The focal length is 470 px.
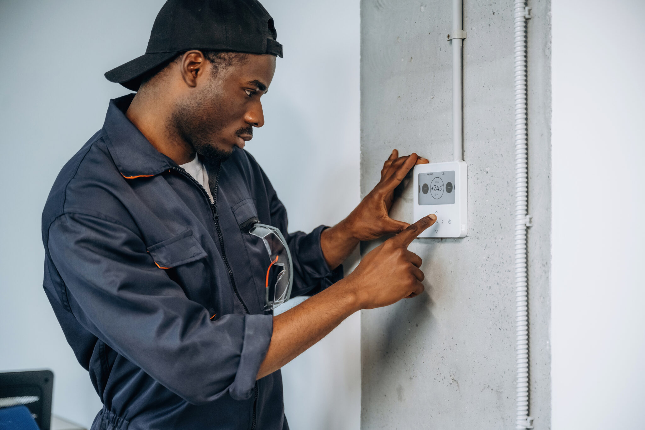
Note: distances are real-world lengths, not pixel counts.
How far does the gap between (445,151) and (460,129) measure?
5 cm

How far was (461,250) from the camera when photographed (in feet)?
2.90

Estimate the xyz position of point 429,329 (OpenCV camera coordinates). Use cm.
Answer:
(21, 23, 94)

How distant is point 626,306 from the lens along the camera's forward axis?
2.70ft

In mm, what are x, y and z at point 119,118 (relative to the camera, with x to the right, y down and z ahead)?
(-378, -179, 882)

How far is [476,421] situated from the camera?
854 mm

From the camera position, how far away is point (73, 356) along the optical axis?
181cm

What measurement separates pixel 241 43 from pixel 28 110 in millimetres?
1336

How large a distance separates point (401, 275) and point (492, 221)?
0.18 meters

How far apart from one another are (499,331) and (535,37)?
49cm

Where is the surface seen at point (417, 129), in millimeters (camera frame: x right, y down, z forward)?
(194, -176, 973)

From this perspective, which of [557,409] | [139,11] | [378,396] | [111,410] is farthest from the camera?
[139,11]

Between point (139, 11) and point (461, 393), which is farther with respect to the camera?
point (139, 11)

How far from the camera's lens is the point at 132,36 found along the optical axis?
1.72m

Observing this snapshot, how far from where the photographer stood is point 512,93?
0.80 metres

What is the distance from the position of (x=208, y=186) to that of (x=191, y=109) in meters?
0.19

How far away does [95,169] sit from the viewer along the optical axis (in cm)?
81

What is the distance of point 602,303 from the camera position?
788mm

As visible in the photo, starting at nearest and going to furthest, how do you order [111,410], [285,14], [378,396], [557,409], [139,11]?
[557,409] < [111,410] < [378,396] < [285,14] < [139,11]

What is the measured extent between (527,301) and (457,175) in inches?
9.8

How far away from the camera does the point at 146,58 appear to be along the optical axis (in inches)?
34.5

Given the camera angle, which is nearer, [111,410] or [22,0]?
[111,410]
